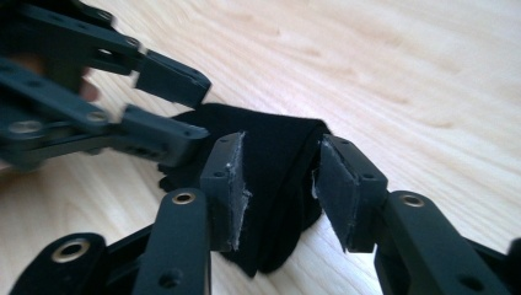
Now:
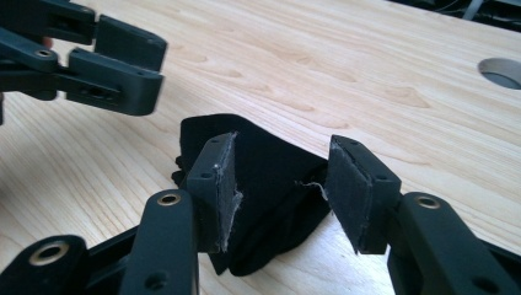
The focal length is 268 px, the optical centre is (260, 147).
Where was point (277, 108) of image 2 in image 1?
[363, 96]
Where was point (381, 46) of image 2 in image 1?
[489, 32]
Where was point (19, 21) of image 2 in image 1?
moved
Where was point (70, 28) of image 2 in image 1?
moved
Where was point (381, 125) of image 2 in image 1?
[494, 129]
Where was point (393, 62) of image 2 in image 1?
[506, 52]
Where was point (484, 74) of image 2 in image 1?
out of view
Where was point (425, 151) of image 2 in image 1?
out of view
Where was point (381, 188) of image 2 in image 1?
on the gripper
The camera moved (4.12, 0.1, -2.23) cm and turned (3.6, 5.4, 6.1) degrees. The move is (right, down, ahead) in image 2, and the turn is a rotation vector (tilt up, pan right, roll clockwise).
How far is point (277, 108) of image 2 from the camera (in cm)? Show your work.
Same point in image 1: (363, 96)
Lens distortion: small
Without the rotation = (363, 96) rotated by (-3.6, -5.4, -6.1) degrees = (329, 106)
Parallax in x = 329 - 277 = 52 px
Pixels from centre = 329 - 260 = 69 px
Depth = (focal length × move right - pixels from centre × move ahead) / parallax = (268 × 4.12 - 69 × (-2.23)) / 52 = (1104.16 - (-153.87)) / 52 = 1258.03 / 52 = 24.2 cm
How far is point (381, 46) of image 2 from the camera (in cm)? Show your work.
Same point in image 1: (489, 32)
Lens distortion: small
Without the rotation = (489, 32) rotated by (-3.6, -5.4, -6.1) degrees = (432, 38)
Parallax in x = 432 - 381 = 51 px
Pixels from centre = 432 - 260 = 172 px
Depth = (focal length × move right - pixels from centre × move ahead) / parallax = (268 × 4.12 - 172 × (-2.23)) / 51 = (1104.16 - (-383.56)) / 51 = 1487.72 / 51 = 29.2 cm
